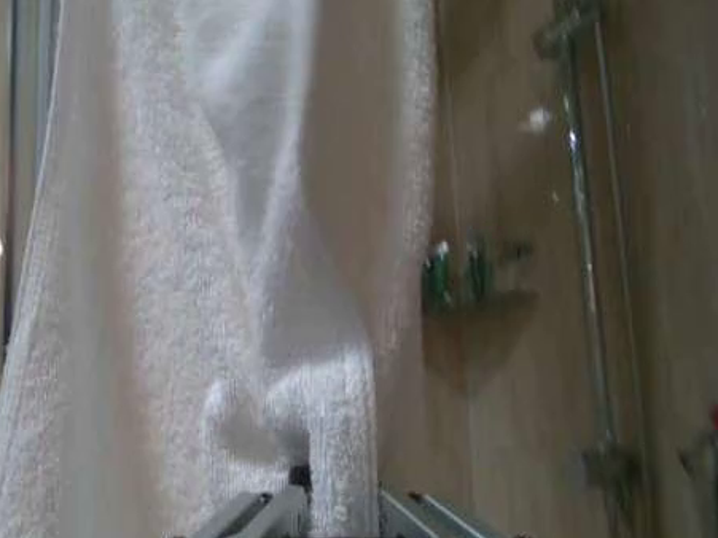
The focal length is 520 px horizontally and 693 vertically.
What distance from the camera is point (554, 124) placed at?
0.943 m

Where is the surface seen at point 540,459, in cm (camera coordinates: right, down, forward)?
(32.5, 25.9, 95.6)

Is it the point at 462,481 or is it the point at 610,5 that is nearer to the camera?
the point at 610,5

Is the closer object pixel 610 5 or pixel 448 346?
pixel 610 5

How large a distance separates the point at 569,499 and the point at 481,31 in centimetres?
72.0

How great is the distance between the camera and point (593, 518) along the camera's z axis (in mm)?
846

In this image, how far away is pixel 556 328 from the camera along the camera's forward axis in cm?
94.1

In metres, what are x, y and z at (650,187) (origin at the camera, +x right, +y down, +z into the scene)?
(0.420, -0.088, 0.802)

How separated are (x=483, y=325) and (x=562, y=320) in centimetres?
19.3

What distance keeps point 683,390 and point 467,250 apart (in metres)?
0.401

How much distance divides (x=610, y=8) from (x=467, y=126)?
1.260 feet

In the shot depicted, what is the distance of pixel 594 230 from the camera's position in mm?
833

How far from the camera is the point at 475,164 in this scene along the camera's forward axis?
112.1 cm

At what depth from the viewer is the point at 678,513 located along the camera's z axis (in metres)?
0.739

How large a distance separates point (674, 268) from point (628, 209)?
0.092m

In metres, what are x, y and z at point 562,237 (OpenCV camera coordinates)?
(0.347, -0.039, 0.934)

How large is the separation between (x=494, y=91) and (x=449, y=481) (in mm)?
609

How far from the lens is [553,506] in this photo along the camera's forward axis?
92.5 cm

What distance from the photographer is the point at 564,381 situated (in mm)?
919

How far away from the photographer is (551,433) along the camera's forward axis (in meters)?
0.937
